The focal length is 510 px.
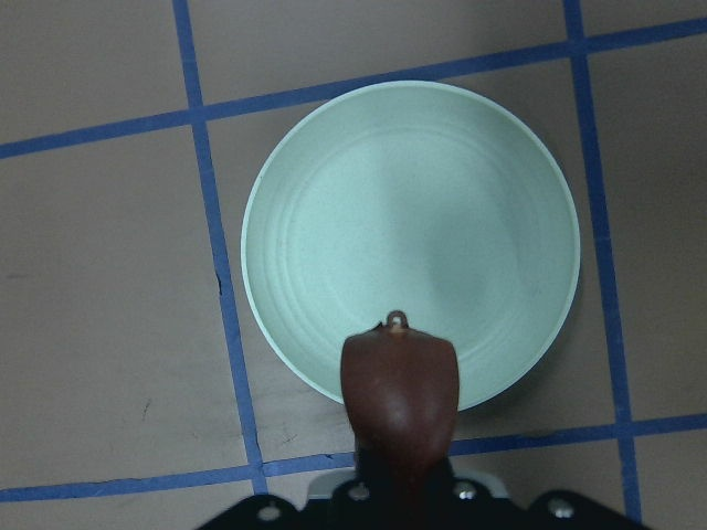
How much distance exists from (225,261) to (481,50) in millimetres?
211

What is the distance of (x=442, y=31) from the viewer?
1.039ft

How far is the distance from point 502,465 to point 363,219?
0.184 m

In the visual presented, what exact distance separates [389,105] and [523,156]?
85mm

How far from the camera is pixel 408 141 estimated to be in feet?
1.050

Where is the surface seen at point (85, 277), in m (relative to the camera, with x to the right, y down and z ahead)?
(-0.187, 0.009, 0.349)

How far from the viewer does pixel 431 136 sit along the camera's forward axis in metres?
0.318

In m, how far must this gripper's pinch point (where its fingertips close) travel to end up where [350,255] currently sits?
0.181

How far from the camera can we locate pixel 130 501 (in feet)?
1.174

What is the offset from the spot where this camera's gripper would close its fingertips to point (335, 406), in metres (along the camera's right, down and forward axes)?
(-0.027, 0.037, 0.180)

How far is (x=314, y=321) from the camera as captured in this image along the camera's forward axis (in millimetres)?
332

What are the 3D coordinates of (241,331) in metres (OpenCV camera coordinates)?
(-0.078, 0.045, 0.342)

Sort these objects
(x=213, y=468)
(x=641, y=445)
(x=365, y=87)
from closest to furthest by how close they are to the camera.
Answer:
(x=365, y=87) → (x=641, y=445) → (x=213, y=468)

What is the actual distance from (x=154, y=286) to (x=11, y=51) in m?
0.186

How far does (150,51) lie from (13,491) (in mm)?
326

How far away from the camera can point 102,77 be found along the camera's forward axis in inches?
13.32

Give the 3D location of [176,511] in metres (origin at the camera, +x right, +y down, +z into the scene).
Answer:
(-0.127, 0.173, 0.355)

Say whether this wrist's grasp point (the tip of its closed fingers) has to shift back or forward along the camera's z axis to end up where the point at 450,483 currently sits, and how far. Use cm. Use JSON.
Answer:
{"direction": "back", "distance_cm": 4.2}

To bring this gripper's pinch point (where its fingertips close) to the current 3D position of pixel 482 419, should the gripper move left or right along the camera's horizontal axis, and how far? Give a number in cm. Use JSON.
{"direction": "right", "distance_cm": 6.9}

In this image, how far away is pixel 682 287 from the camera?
12.39 inches

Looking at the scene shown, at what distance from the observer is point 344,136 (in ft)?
1.044

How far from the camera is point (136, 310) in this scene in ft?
1.141

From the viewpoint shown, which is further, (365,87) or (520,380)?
(520,380)

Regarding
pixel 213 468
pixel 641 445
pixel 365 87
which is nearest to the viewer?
pixel 365 87

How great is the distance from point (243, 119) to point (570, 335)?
0.823ft

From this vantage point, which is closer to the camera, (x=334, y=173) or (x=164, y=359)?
(x=334, y=173)

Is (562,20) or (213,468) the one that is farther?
(213,468)
